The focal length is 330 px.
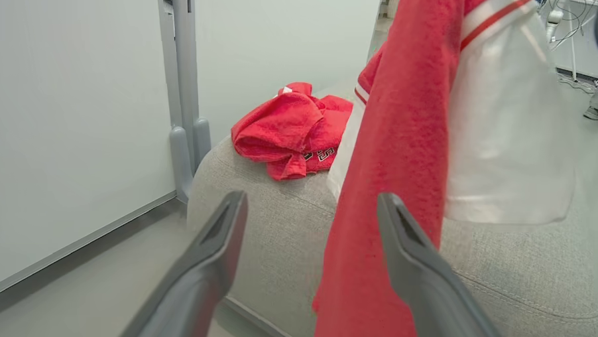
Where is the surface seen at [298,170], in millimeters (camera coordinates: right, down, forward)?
(0, 3, 381)

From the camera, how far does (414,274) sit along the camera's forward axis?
0.255 feet

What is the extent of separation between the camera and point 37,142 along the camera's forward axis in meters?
0.50

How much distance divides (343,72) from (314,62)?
0.826 feet

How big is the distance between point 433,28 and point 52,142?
23.01 inches

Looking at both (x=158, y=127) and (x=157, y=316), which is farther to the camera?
(x=158, y=127)

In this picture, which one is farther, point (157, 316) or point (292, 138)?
point (292, 138)

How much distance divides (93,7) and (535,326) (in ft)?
2.33

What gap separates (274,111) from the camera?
399 millimetres

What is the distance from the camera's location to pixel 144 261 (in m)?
0.68

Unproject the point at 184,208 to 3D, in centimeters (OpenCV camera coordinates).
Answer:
(-30.0, 10.5, 84.5)

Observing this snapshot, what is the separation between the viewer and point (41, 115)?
490 mm

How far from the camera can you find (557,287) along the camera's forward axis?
0.30 meters

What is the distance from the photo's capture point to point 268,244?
406 millimetres

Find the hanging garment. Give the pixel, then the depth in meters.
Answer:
(394, 121), 0.178 meters

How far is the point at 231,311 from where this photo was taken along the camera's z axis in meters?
0.60

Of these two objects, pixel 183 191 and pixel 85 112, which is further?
pixel 183 191

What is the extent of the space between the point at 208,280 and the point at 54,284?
723 mm
